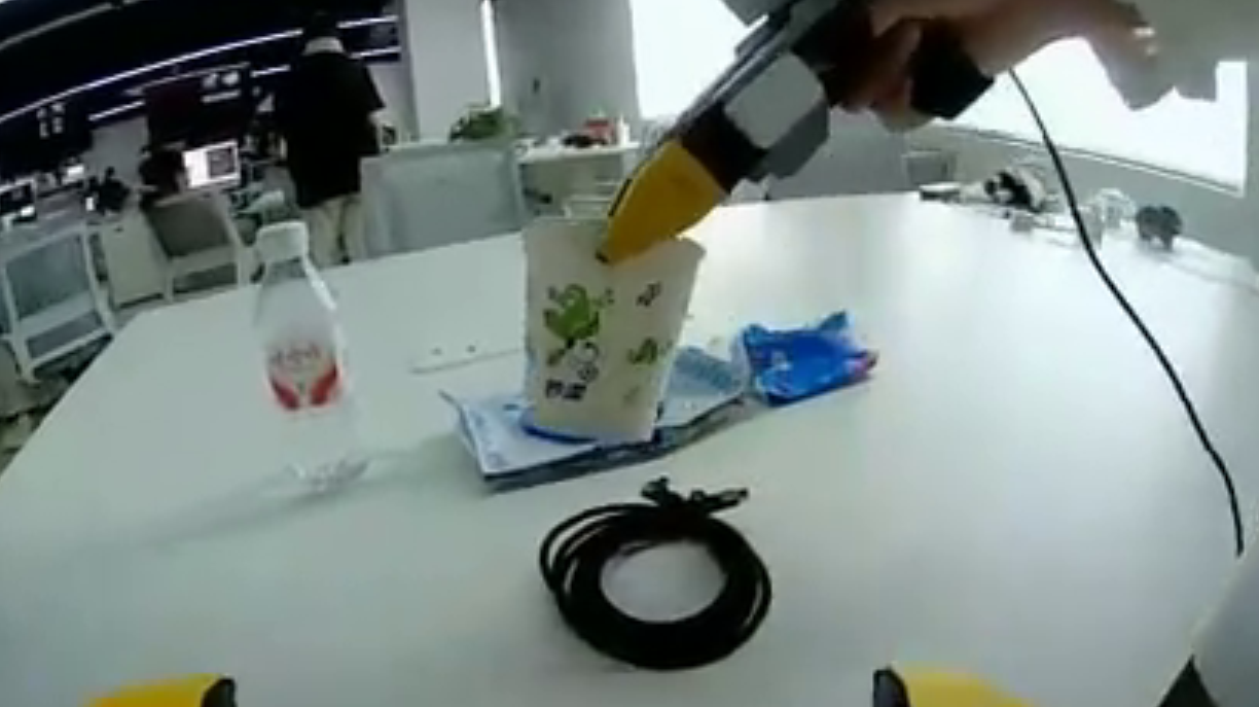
### Always grabbing the rightmost remaining item in view, which of the blue packet located at (797,362) or the paper cup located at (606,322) gets picked second?
the paper cup

### Which direction, left or right in the image, do you nudge the blue packet located at (797,362) to move it farther from the paper cup?
right

